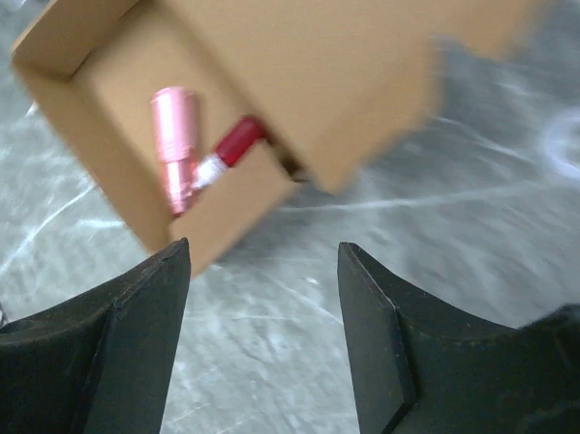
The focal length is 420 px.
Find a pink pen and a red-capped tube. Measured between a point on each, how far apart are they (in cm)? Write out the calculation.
Pink pen: at (174, 101), depth ≈ 28.1 cm
Red-capped tube: at (248, 131), depth ≈ 26.6 cm
Difference in the image plane ≈ 5.6 cm
Depth difference = 28.1 - 26.6 = 1.5 cm
Straight-line distance = √(difference in the image plane² + depth difference²) = √(5.6² + 1.5²) = 5.8 cm
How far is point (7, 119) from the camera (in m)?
0.335
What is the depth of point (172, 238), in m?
0.270
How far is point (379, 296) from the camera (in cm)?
9.3
